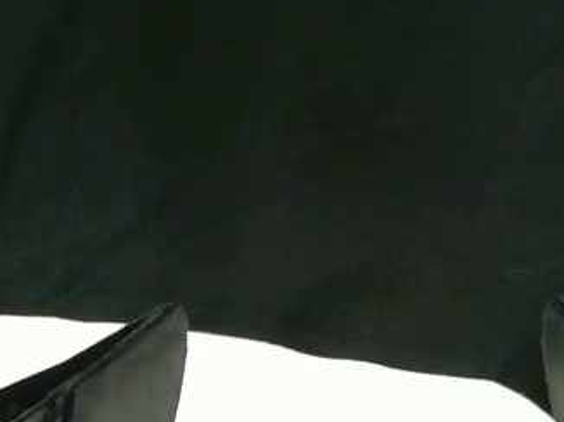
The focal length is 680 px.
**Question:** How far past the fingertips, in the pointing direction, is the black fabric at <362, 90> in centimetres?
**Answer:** About 4.8 cm along the axis.

